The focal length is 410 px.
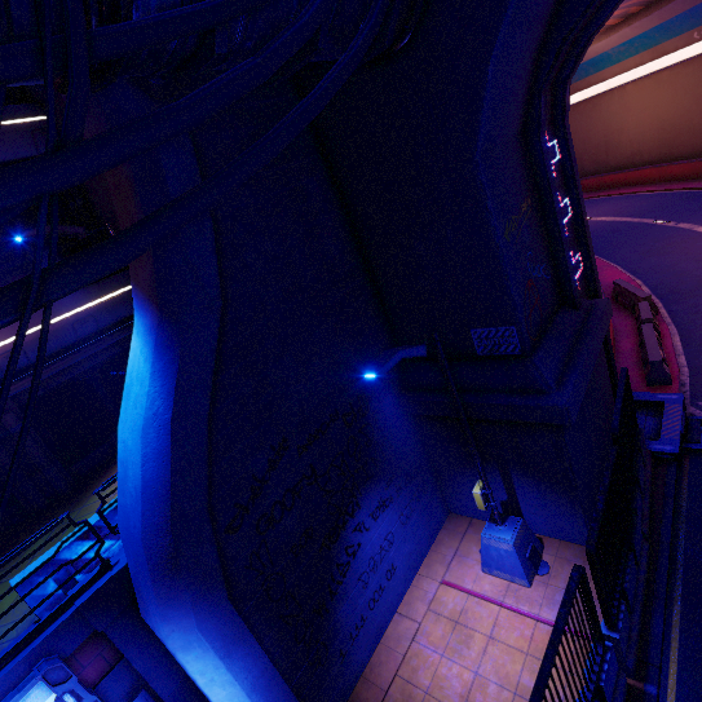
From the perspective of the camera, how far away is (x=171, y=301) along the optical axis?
5.76 m

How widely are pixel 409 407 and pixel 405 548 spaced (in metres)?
3.29

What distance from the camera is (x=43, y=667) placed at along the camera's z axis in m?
5.70

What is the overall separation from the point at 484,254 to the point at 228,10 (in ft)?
18.0

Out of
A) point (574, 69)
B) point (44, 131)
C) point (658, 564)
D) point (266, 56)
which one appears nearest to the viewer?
point (266, 56)

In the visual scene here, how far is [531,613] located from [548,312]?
239 inches

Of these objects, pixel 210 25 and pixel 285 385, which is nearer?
pixel 210 25

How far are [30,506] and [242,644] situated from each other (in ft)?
26.4

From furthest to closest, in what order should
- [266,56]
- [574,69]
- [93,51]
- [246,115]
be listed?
[574,69], [246,115], [266,56], [93,51]

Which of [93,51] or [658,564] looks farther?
[658,564]

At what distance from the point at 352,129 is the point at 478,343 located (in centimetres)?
485

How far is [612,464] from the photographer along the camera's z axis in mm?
7250

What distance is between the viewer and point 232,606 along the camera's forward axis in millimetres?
6085

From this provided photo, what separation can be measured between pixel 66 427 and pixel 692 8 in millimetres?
37527

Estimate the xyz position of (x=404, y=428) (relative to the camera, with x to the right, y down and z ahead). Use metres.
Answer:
(1.25, 1.84, 9.96)

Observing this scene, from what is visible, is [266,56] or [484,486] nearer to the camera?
[266,56]

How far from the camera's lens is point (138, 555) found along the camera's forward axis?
18.6 ft

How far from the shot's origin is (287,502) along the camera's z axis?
7.31 meters

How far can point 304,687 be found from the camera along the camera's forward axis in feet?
24.3

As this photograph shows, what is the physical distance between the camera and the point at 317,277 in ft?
26.5

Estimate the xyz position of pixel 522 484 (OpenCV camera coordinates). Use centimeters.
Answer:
(377, 292, 927)

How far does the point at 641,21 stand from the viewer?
25.7 m

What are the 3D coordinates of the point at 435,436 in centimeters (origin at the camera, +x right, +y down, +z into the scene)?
(202, 206, 1012)
